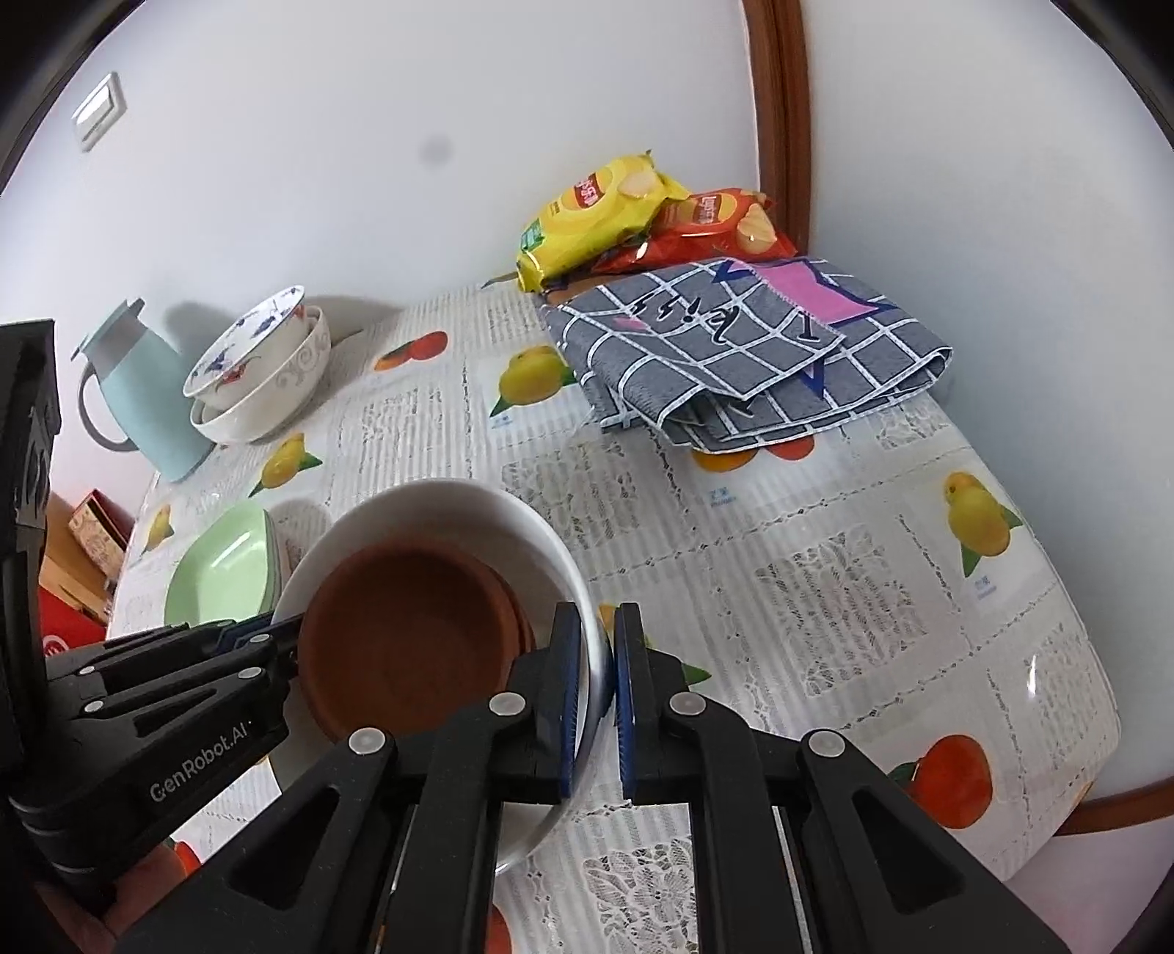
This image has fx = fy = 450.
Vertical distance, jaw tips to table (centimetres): 9.3
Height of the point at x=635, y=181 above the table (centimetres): 10.8
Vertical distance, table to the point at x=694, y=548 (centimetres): 0.0
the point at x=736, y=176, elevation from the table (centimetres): 5.6
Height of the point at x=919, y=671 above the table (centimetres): 0.0
